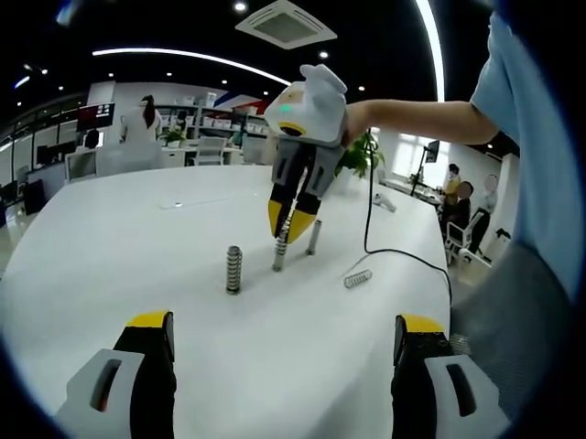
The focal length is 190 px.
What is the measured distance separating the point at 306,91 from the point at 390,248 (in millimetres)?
376

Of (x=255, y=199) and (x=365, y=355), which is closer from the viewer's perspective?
(x=365, y=355)

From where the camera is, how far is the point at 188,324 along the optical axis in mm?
152

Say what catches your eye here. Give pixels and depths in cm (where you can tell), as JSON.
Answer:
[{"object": "square air vent", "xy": [286, 23]}, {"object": "leafy plant", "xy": [359, 157], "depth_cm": 74.0}, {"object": "broad white table", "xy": [110, 238]}]

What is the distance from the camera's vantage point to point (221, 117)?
482.4 cm

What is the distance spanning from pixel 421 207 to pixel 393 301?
1.241 metres

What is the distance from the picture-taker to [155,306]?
15.6 cm

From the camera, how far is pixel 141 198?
0.414 m

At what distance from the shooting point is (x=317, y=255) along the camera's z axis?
320 mm

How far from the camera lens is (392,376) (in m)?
0.124

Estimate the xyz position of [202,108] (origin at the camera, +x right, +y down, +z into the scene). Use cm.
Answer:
(-246.5, -344.5, 441.4)

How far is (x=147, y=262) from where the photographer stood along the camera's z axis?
0.697ft

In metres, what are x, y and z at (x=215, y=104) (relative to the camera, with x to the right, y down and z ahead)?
(-2.199, -3.728, 4.703)

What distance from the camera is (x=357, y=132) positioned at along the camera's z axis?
0.209 meters

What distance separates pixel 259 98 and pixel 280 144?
651.9cm

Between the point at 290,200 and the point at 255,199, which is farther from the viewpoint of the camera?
the point at 255,199

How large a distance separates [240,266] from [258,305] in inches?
1.89

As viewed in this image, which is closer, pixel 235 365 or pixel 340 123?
pixel 235 365
